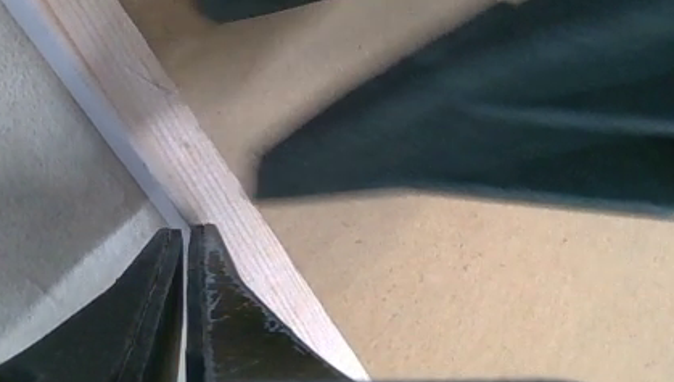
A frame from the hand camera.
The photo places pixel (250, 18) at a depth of 15.5 centimeters.
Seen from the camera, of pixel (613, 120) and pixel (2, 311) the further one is pixel (2, 311).
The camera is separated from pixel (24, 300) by 14.8 centimeters.
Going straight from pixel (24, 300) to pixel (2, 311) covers 0.5 centimeters.
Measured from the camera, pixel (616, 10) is 8.5 centimeters away.
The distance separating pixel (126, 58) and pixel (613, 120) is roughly 8.5 centimeters.
